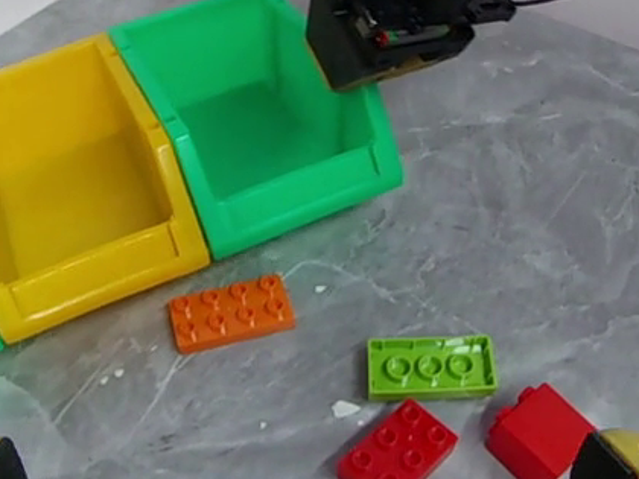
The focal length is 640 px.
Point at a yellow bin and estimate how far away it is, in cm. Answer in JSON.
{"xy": [72, 210], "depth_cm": 39.1}
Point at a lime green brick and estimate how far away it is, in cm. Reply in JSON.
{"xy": [405, 367], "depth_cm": 30.4}
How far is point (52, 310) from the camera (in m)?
0.299
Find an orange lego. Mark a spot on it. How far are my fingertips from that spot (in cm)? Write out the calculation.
Where the fingertips would meet: pixel (316, 476), depth ≈ 9.0 cm
Orange lego: pixel (250, 309), depth ≈ 33.2 cm
Forward = object depth - fingertip depth = 33.2 - 9.0 = 24.2 cm
Right of the fingertips ≈ -2.9 cm
Down from the fingertips ≈ 2.8 cm
Total distance = sqrt(forward^2 + right^2 + down^2) = sqrt(24.2^2 + (-2.9)^2 + 2.8^2) = 24.5 cm
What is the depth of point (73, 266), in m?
0.298
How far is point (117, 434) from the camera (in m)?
0.290
